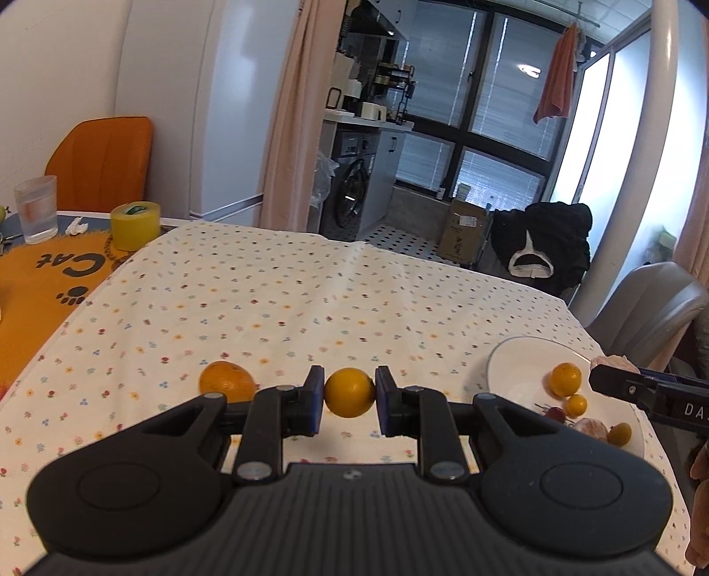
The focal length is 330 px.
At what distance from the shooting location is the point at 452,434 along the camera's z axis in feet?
0.241

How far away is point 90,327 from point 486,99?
2.891m

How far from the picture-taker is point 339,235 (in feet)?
6.507

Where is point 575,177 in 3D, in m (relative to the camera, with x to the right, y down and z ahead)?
(1.458, -0.780, 1.692)

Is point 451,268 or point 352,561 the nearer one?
point 352,561

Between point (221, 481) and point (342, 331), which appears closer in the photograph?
point (221, 481)

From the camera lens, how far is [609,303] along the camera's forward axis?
101.5cm

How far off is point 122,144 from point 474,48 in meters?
2.690

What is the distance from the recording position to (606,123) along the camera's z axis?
124.5cm

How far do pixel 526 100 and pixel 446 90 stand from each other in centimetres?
69.5

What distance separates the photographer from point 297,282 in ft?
1.344

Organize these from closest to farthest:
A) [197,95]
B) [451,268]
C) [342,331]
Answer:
[342,331], [451,268], [197,95]

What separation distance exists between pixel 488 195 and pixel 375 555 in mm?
2926

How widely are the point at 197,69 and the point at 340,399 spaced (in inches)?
38.41

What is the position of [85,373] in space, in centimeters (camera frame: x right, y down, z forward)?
(-23.1, 6.6, 20.9)

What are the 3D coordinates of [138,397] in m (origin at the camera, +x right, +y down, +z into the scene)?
(-0.163, 0.076, 0.204)

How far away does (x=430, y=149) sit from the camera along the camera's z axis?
8.505 feet

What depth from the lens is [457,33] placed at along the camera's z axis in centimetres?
203.5

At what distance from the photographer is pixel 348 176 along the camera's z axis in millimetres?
1754

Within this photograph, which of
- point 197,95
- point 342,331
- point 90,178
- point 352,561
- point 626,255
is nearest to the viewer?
point 352,561

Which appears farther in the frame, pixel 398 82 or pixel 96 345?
pixel 398 82

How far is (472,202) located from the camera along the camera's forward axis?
261.6 cm

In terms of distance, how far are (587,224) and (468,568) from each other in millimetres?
1445
